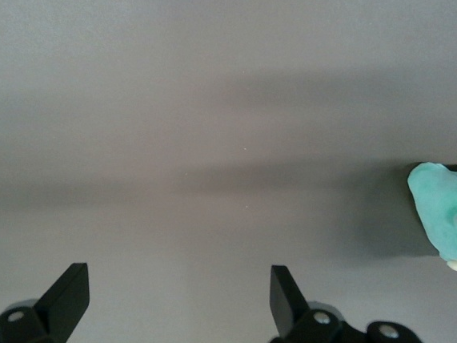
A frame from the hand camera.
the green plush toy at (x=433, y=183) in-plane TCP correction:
right: 246 millimetres, up: 19 millimetres
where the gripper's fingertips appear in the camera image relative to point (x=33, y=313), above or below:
above
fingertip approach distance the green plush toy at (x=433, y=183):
148 millimetres
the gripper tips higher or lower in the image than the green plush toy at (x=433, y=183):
lower
